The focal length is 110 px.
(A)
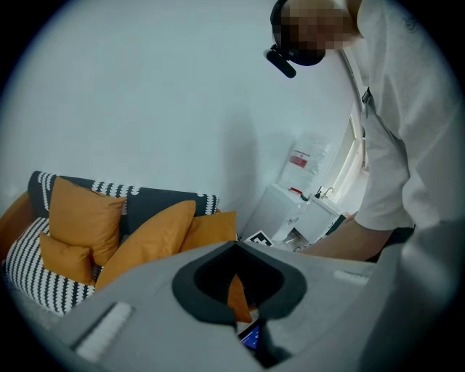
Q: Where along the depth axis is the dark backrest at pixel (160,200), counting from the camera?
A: It's roughly 58.3 cm from the lens.
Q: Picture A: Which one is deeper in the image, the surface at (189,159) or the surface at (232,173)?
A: That's the surface at (232,173).
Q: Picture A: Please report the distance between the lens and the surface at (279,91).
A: Estimated at 55.7 cm.
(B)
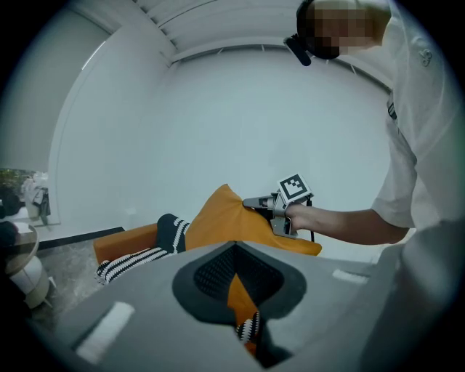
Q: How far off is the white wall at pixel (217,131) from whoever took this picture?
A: I'd estimate 84.9 cm.
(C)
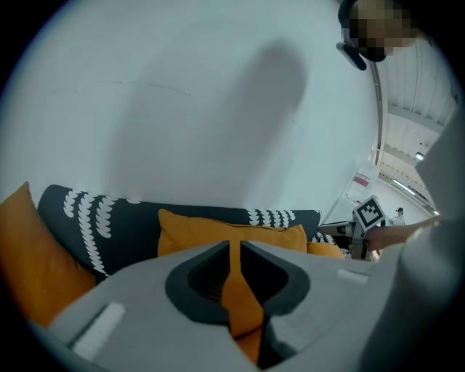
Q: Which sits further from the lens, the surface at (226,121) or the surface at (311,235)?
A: The farther one is the surface at (311,235).
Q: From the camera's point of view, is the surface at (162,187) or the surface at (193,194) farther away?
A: It would be the surface at (193,194).
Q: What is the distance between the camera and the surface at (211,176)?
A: Close to 32.0 cm.
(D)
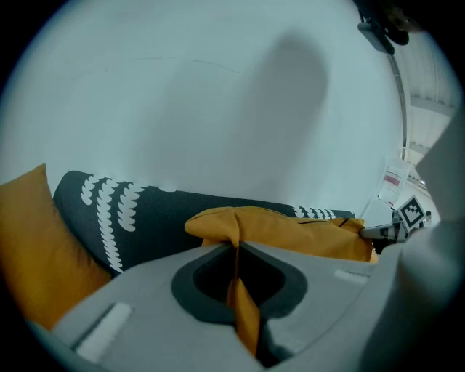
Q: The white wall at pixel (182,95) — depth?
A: Roughly 17.8 cm.
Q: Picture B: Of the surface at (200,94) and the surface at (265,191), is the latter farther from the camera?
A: nope
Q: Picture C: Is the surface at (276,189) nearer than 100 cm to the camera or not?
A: yep
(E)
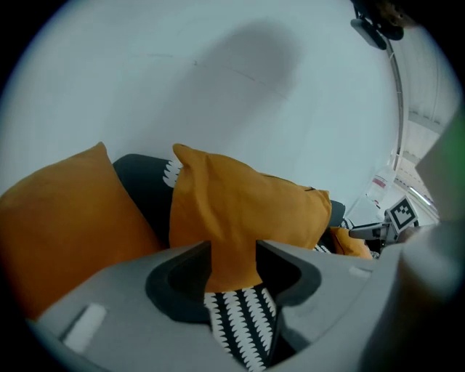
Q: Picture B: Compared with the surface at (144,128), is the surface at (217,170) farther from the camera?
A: nope
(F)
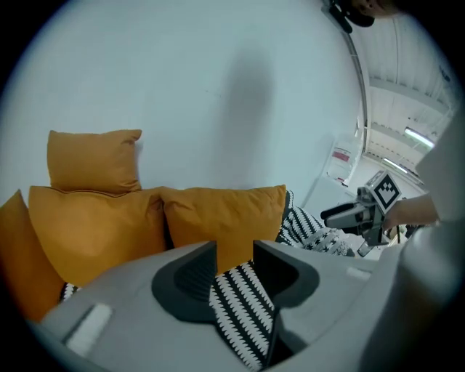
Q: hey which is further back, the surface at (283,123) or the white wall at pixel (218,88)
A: That's the surface at (283,123).
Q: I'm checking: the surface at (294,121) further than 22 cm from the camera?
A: yep
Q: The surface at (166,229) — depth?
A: Somewhere near 28.5 cm.
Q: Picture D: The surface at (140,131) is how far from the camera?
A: Depth: 18.4 cm.
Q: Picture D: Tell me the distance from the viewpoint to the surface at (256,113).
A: The surface at (256,113) sits about 22.8 cm away.
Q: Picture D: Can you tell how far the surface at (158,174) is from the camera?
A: I'd estimate 22.7 cm.
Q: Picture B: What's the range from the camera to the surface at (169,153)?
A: 97.7 cm.
